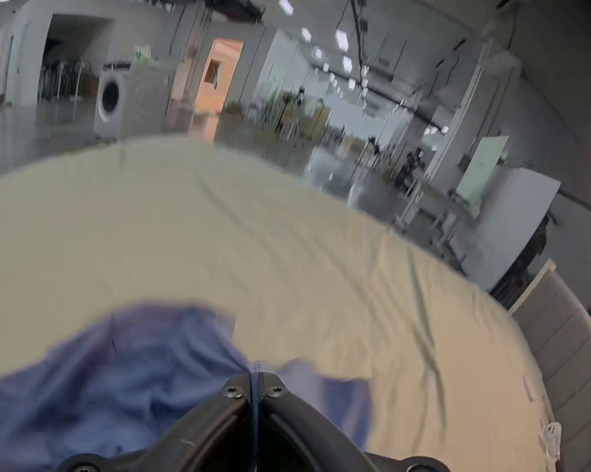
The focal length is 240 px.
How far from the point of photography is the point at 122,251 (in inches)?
12.26

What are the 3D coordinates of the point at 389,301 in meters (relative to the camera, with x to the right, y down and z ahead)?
(0.212, 0.139, 0.505)

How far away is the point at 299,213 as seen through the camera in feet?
2.271

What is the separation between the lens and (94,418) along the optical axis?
0.354 feet

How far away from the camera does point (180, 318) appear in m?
0.251

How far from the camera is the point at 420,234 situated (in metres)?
3.555

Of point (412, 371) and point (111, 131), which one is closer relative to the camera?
point (412, 371)

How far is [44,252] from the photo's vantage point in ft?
0.754

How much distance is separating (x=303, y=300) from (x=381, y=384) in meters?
0.185

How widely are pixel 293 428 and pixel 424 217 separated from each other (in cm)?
568.8

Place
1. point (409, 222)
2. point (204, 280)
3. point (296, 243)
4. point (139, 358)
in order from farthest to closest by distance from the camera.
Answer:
point (409, 222), point (296, 243), point (204, 280), point (139, 358)

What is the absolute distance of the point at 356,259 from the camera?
1.974 feet

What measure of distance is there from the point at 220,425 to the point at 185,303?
0.261 m

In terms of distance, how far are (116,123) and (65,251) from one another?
223.4 cm

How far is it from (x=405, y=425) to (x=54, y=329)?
48.3 cm

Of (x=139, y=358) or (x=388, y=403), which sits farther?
(x=388, y=403)

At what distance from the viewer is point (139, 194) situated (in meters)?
0.463

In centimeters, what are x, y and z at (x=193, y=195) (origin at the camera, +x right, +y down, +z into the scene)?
(-24.2, -10.4, 54.5)

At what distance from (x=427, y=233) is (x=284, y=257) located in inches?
162.98

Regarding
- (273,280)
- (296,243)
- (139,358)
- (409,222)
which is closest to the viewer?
(139,358)

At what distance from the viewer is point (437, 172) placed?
5.079 meters

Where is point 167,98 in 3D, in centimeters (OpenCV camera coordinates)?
(-124.2, -150.4, 204.7)

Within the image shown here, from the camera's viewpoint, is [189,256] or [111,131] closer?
[189,256]
